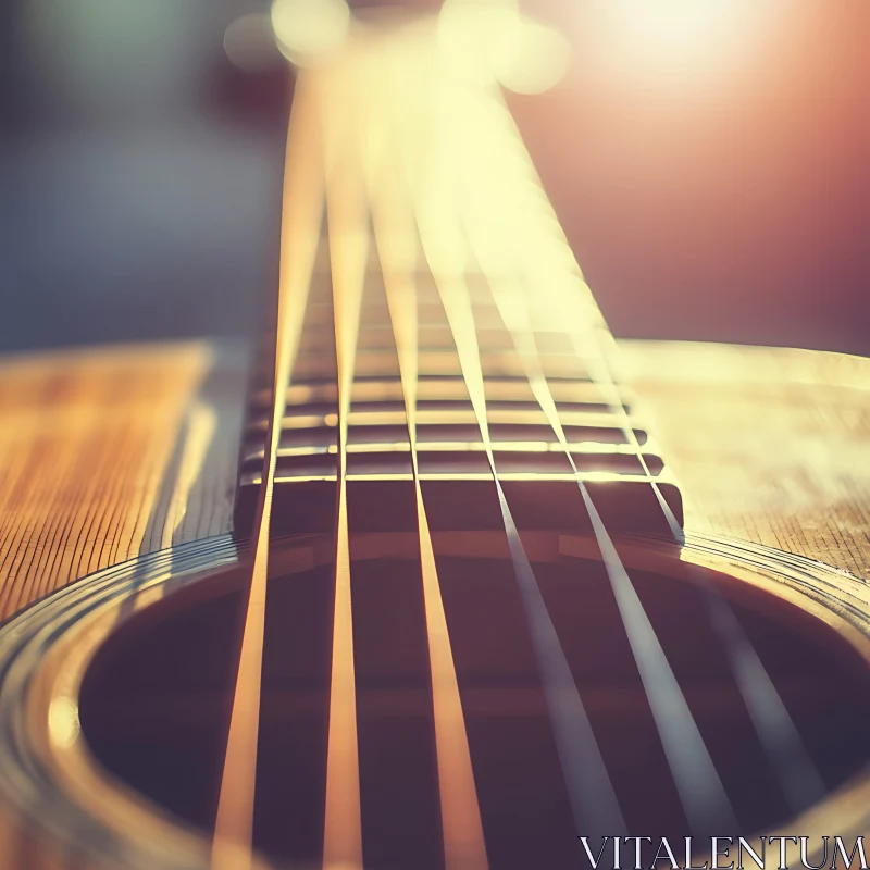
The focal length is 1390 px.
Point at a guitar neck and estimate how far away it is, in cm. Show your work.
Location: (432, 321)
Opposite edges: (353, 38), (497, 525)
Size in the image = √((497 - 353)² + (525 - 38)²) = 508 px
True size ≈ 9.8 cm
Distance = focal length · true size / size in the image = 1390 · 9.8 / 508 = 26.8 cm
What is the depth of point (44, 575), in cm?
19.2
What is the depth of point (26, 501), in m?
0.221
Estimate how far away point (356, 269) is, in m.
0.303
